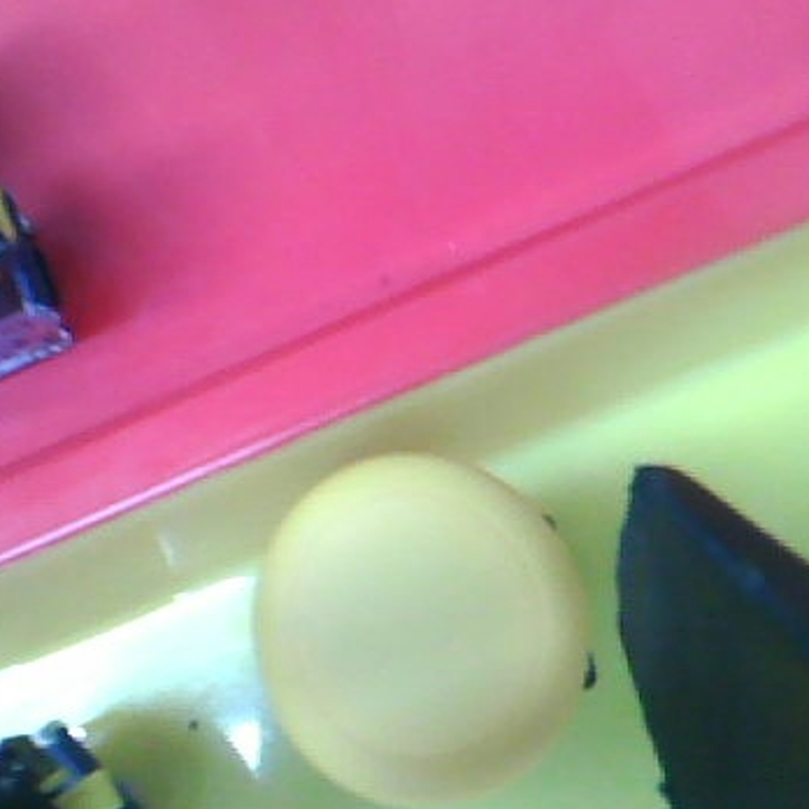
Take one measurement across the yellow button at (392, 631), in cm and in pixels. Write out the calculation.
Physical span ≈ 3.7 cm
Opposite edges: (261, 652), (585, 602)
Span in the image = √((585 − 261)² + (652 − 602)²) = 328 px
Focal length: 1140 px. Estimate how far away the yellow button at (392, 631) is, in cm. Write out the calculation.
Depth = focal length × physical span / span in the image = 1140 × 3.7 / 328 = 12.9 cm
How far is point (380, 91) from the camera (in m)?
0.236
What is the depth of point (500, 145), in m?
0.228
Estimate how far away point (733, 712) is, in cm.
9.1
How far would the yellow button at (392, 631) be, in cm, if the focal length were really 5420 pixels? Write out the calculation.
Depth = focal length × physical span / span in the image = 5420 × 3.7 / 328 = 61.1 cm
